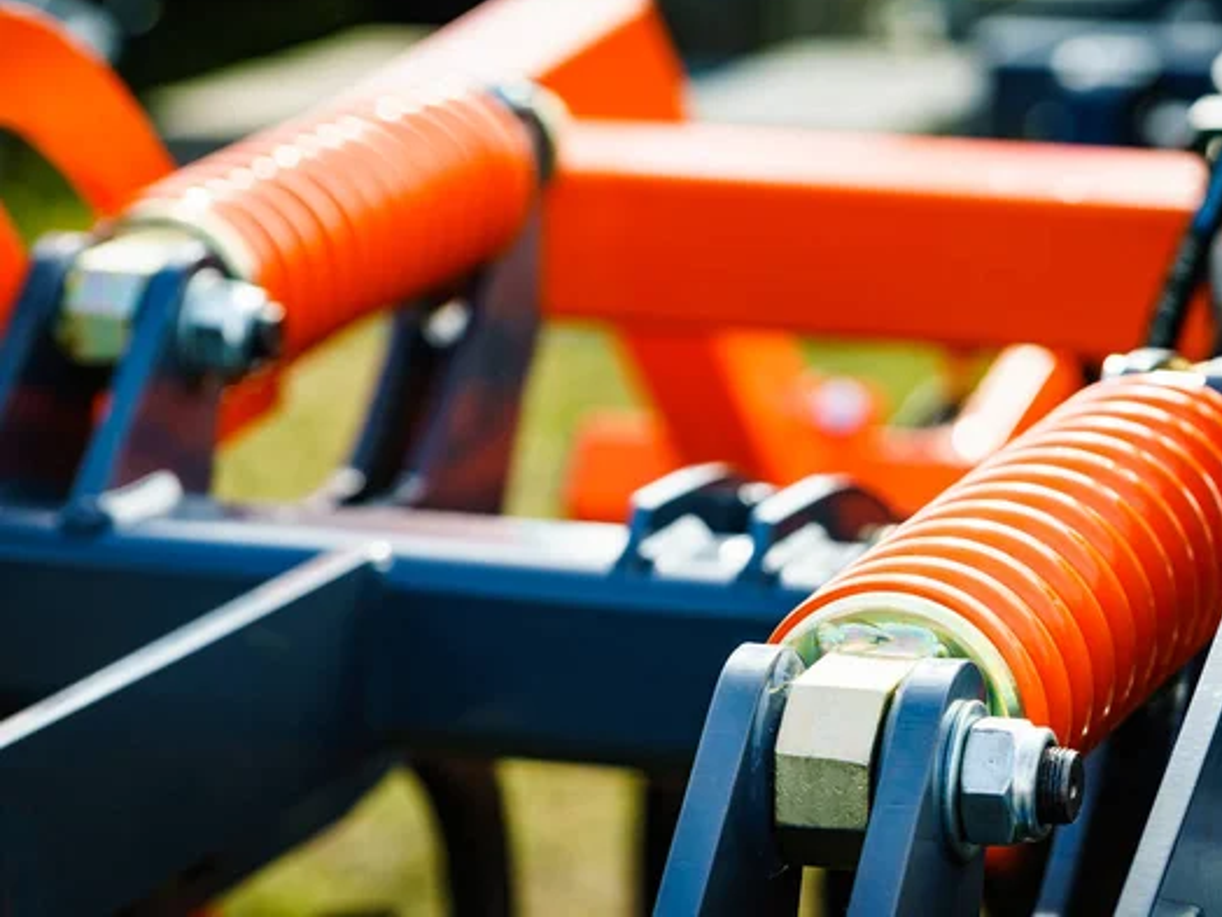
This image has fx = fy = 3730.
- depth at the hex nut at (1001,780): 98.6 cm
- the orange coil spring at (1085,547) range from camera: 109.7 cm
- the large hex nut at (833,752) depth (from camera): 99.8 cm
- camera range to the surface at (647,717): 136.6 cm
- est. distance the large hex nut at (833,752) to the orange coil spring at (1085,547): 13.7 cm
- the surface at (264,782) distance from viewpoint: 130.8 cm
- nearer of the surface at (1118,505) and the surface at (82,386): the surface at (1118,505)
